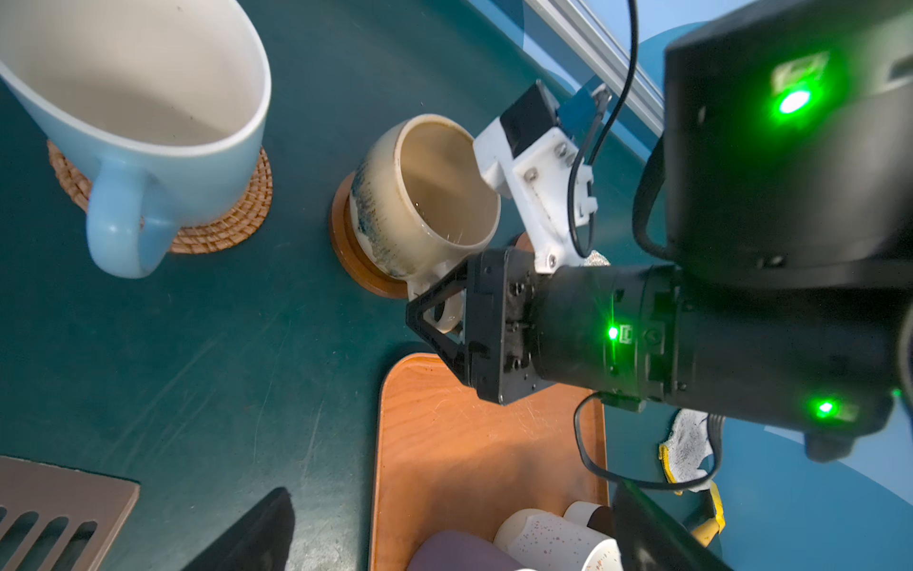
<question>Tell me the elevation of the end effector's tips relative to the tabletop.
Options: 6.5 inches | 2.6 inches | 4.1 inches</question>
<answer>6.5 inches</answer>
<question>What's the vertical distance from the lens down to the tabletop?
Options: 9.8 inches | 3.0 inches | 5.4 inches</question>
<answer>9.8 inches</answer>
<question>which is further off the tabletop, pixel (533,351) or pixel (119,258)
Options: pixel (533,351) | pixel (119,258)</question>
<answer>pixel (533,351)</answer>
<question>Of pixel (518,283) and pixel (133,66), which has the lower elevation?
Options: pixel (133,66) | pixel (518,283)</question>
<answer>pixel (133,66)</answer>
